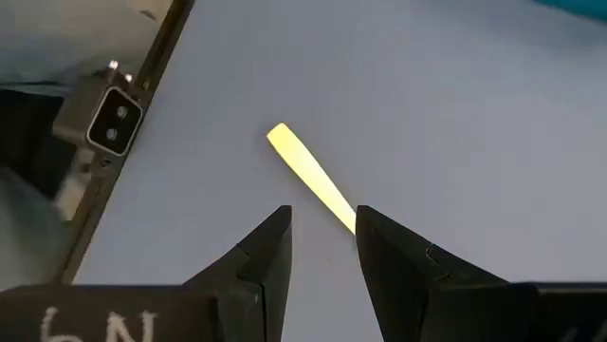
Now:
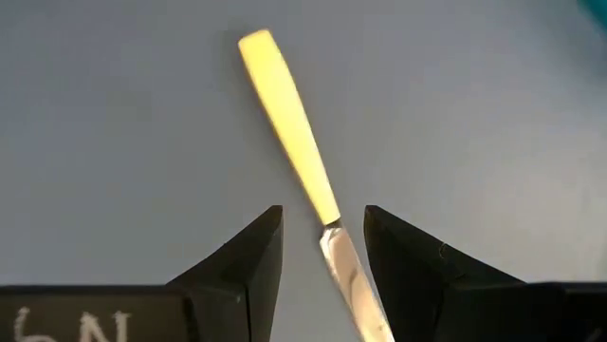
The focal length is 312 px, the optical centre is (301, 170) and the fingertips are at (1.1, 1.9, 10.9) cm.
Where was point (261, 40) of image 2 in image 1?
[279, 129]
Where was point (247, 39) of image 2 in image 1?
[271, 131]
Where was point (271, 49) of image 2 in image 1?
[288, 133]
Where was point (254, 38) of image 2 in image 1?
[275, 129]
